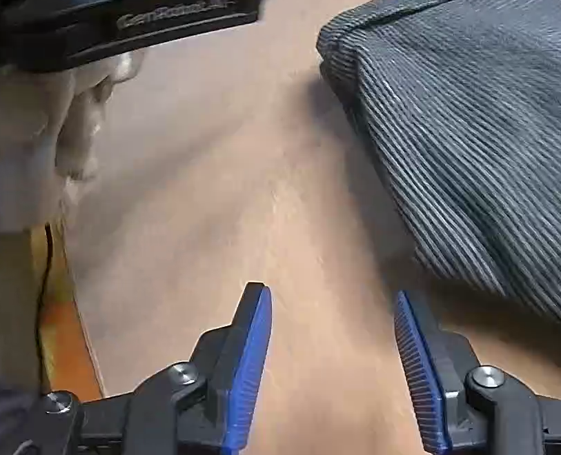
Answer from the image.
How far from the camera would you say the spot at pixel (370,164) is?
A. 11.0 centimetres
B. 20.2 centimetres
B
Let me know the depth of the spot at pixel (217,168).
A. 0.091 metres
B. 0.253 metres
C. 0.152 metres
B
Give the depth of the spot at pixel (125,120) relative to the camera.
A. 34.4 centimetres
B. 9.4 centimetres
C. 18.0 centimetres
A
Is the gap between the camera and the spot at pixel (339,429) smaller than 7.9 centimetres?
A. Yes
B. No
B
